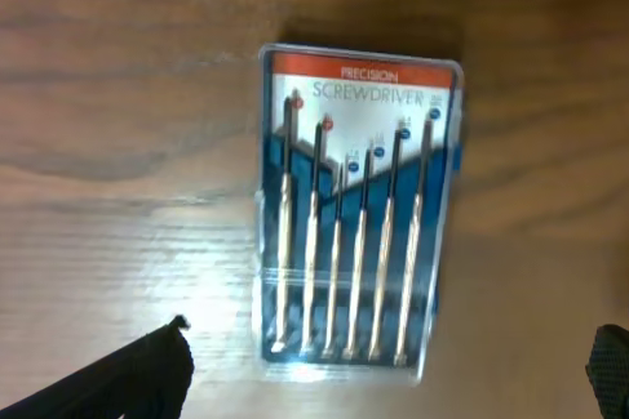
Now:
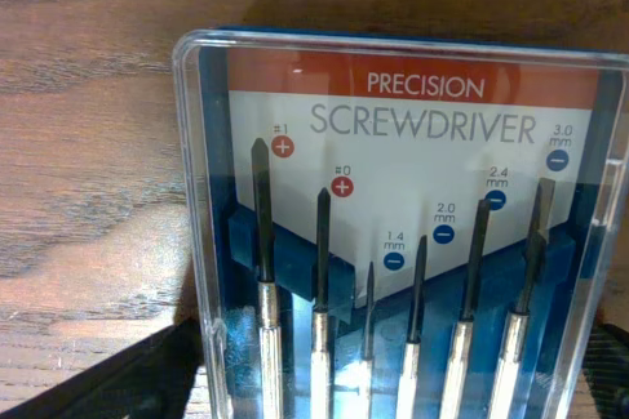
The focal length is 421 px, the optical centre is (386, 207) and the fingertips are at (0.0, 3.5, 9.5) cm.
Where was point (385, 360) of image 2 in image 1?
[349, 221]
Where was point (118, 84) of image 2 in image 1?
[215, 69]
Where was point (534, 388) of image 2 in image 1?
[429, 240]
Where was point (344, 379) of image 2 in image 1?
[325, 233]
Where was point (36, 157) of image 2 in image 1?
[166, 109]
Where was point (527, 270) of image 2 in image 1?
[421, 168]
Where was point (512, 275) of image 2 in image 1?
[413, 173]
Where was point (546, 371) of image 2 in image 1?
[433, 229]
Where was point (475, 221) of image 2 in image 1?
[394, 143]
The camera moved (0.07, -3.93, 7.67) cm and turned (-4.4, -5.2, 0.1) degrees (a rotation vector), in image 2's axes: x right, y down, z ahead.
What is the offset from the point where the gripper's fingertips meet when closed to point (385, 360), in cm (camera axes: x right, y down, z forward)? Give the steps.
In image 1: (349, 221)
Lens distortion: small
Without the rotation = (349, 221) rotated by (4.4, 5.2, -0.1) degrees = (387, 189)
Parallax in y = 189 - 360 = -171 px
Pixels from centre = 189 - 207 = -18 px
Depth = (focal length * move down - pixels from centre * move ahead) / parallax = (421 * (-3.93) - (-18) * 7.67) / (-171) = (-1654.53 - (-138.06)) / (-171) = -1516.47 / (-171) = 8.9 cm
Right of the camera = (x - centre x) * depth / focal length = (385 - 386) * 8.9 / 421 = 0.0 cm
Down from the camera = (y - centre y) * depth / focal length = (360 - 207) * 8.9 / 421 = 3.2 cm
Offset = (right, down, depth) - fingertips = (0.0, 3.2, 8.9) - (0.0, 3.5, 9.5) = (0.0, -0.3, -0.6) cm
Between the fingers? yes
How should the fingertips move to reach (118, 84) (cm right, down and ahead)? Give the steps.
In image 1: (215, 69)
Lens distortion: small
Without the rotation = (215, 69) rotated by (4.4, 5.2, -0.1) degrees = (254, 38)
Parallax in x = 254 - 118 = 136 px
Pixels from centre = 254 - 386 = -132 px
Depth = (focal length * move right - pixels from centre * move ahead) / parallax = (421 * 0.07 - (-132) * 7.67) / 136 = (29.47 - (-1012.44)) / 136 = 1041.91 / 136 = 7.7 cm
Right of the camera = (x - centre x) * depth / focal length = (118 - 386) * 7.7 / 421 = -4.9 cm
Down from the camera = (y - centre y) * depth / focal length = (84 - 207) * 7.7 / 421 = -2.2 cm
Offset = (right, down, depth) - fingertips = (-4.9, -2.2, 7.7) - (0.0, 3.5, 9.5) = (-4.9, -5.7, -1.8) cm
Between the fingers? no
